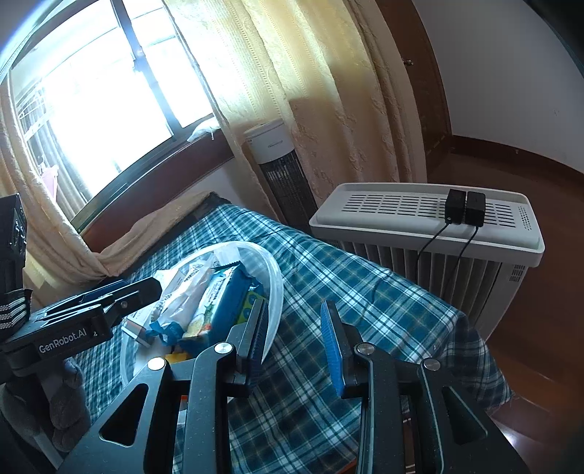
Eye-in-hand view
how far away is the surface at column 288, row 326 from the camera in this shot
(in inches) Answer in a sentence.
The surface at column 288, row 326 sits 7.6 in from the camera.

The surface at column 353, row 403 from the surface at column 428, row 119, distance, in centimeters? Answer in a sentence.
The direct distance between the surface at column 353, row 403 and the surface at column 428, row 119 works out to 192.9 cm.

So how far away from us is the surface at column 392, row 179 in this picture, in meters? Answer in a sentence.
The distance between the lens and the surface at column 392, row 179 is 0.966 m.

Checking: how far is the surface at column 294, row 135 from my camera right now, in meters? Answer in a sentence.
The distance between the lens and the surface at column 294, row 135 is 0.612 m.

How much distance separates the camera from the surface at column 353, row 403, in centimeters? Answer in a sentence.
The depth of the surface at column 353, row 403 is 11.9 cm.

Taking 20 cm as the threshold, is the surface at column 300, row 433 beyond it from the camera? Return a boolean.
False

